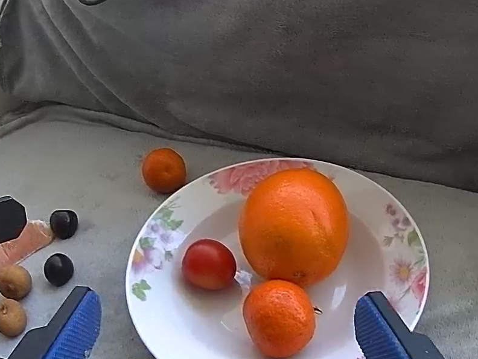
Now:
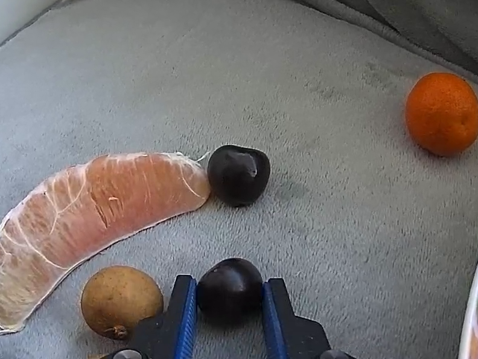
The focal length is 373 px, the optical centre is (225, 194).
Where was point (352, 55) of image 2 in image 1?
[131, 152]
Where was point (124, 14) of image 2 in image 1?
[13, 152]
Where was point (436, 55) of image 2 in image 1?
[187, 136]
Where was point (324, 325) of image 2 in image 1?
[98, 276]
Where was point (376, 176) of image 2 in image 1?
[130, 210]
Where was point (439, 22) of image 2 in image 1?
[179, 116]
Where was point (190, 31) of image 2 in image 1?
[48, 158]
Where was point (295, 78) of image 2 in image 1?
[98, 173]
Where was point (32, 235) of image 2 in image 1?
out of view
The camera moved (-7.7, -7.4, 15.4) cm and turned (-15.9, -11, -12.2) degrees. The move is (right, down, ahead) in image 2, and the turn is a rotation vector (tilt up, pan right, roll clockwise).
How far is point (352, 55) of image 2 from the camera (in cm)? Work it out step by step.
Same point in image 1: (131, 152)
Lens distortion: too large to triangulate
Depth ≈ 19.7 cm
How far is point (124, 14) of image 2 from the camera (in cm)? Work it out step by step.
Same point in image 1: (13, 152)
Lens distortion: too large to triangulate
Depth ≈ 26.3 cm
